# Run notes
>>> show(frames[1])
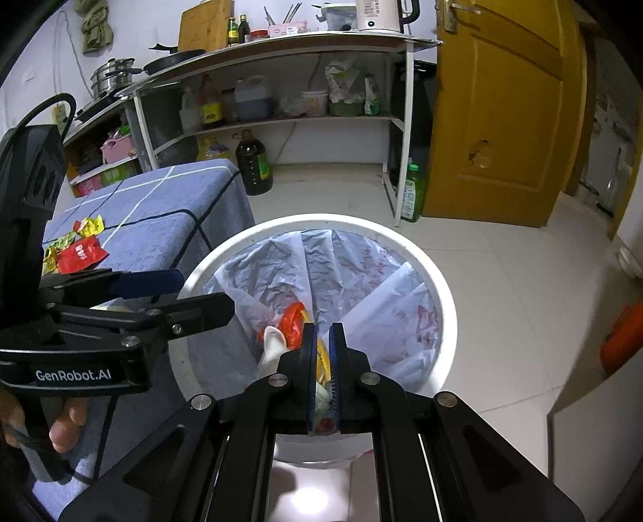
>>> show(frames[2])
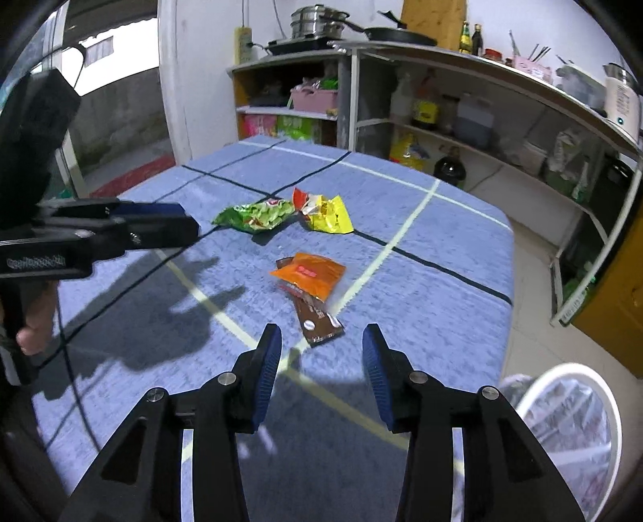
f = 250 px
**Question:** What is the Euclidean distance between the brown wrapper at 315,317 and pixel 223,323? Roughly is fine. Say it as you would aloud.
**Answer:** seventy millimetres

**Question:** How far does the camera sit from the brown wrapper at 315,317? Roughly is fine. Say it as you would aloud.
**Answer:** one hundred sixty-seven millimetres

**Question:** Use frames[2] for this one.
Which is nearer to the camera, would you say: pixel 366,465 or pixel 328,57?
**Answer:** pixel 366,465

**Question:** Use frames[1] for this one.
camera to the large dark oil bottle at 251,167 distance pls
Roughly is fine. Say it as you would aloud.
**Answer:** one thousand ninety millimetres

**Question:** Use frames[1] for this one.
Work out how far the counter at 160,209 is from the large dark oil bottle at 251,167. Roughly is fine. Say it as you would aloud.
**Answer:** nine hundred five millimetres

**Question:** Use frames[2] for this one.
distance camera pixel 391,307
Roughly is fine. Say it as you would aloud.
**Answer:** one hundred eighty-four millimetres

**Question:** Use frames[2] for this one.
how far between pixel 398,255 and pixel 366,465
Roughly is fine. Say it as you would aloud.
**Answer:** one hundred eighty millimetres

